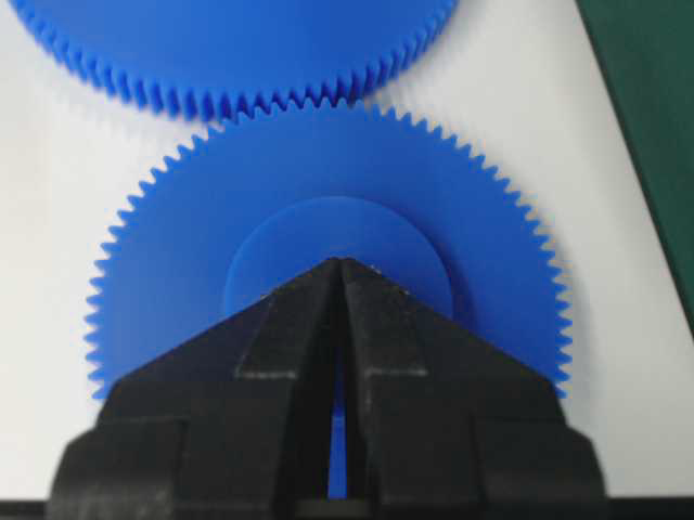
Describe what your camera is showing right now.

Two blue toothed gears sit next to each other on a white surface, with a dark green strip along the right side and your dark gripper fingers reaching in from the bottom over the nearer gear.

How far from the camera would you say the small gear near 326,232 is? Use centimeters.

17 centimeters

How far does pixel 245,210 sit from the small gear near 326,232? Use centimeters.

2 centimeters

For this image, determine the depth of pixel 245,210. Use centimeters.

17 centimeters

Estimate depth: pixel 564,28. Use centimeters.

21 centimeters

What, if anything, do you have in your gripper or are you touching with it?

Can't tell; the fingers hide the gear's middle.

